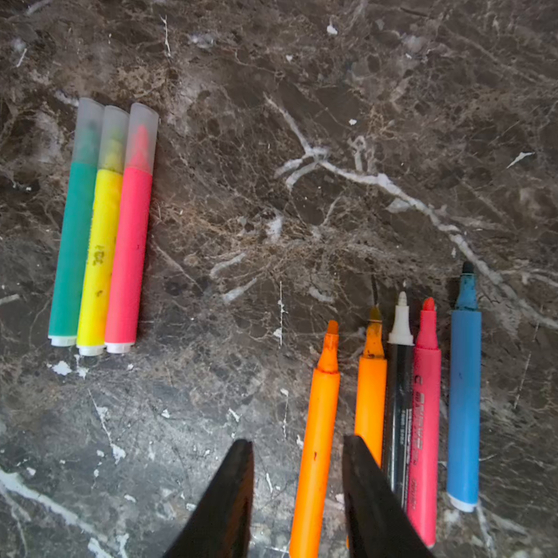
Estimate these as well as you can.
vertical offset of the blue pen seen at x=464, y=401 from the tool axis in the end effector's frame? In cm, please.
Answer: 4.1 centimeters down
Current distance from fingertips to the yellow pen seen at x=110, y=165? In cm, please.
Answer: 17.7 centimeters
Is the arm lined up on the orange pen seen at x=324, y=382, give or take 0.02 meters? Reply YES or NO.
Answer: NO
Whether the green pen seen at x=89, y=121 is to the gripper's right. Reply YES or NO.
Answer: NO
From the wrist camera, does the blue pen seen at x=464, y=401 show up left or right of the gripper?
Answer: right
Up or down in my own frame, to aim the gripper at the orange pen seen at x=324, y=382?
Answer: down
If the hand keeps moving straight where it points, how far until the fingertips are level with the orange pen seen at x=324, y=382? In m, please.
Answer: 0.065 meters
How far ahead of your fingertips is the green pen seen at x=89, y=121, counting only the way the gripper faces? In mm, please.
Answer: 136 millimeters
